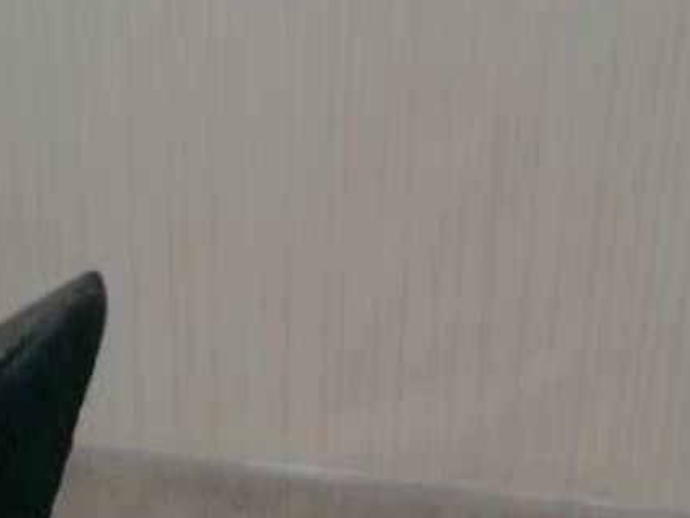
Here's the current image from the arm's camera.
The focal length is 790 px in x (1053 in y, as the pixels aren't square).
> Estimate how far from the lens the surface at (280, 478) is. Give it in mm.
1018 mm from the camera.
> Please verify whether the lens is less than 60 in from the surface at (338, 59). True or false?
True.
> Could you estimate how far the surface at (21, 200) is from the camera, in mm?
I'd estimate 974 mm.
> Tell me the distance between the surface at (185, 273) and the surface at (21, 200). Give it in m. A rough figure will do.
I get 0.20 m.
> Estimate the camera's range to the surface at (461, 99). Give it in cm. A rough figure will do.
About 88 cm from the camera.
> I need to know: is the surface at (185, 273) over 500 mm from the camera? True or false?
True.
